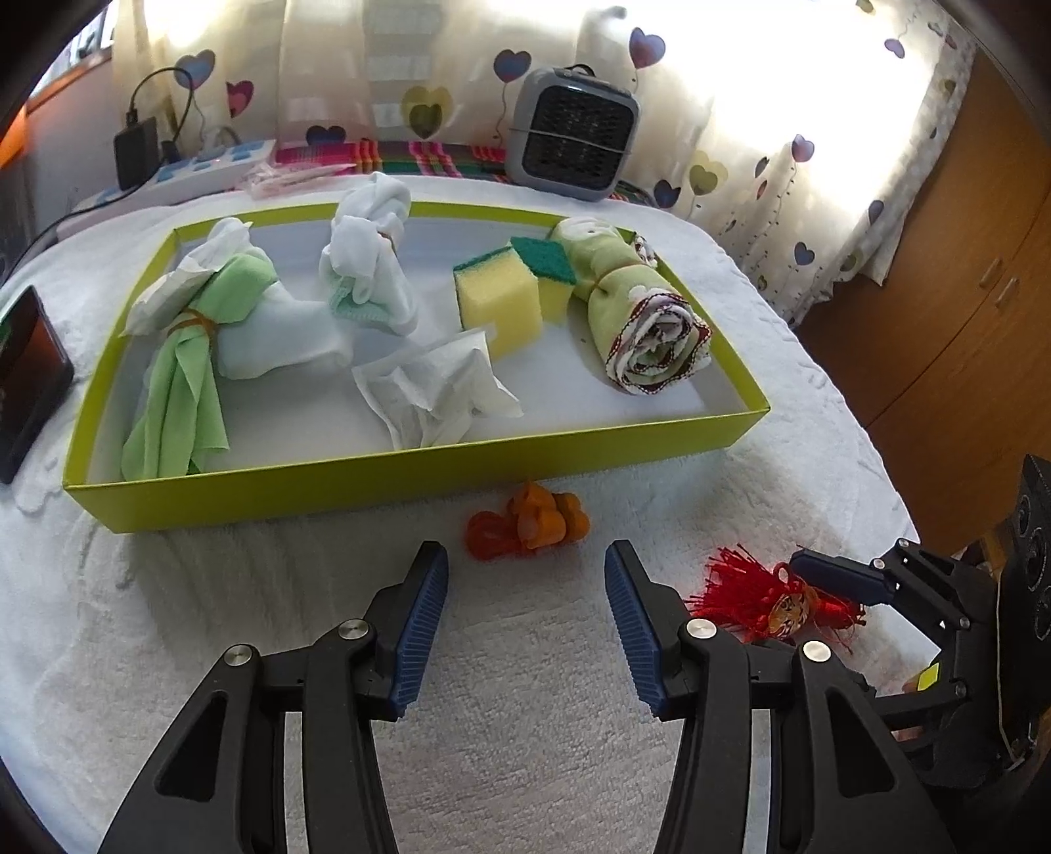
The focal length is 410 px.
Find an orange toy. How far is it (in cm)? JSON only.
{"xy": [538, 520], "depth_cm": 12.5}
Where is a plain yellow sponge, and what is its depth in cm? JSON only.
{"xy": [498, 292], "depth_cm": 14.3}
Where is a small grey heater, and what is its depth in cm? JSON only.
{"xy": [571, 134], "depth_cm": 29.2}
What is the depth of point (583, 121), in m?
0.28
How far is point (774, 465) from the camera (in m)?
0.20
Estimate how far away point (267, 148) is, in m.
0.25
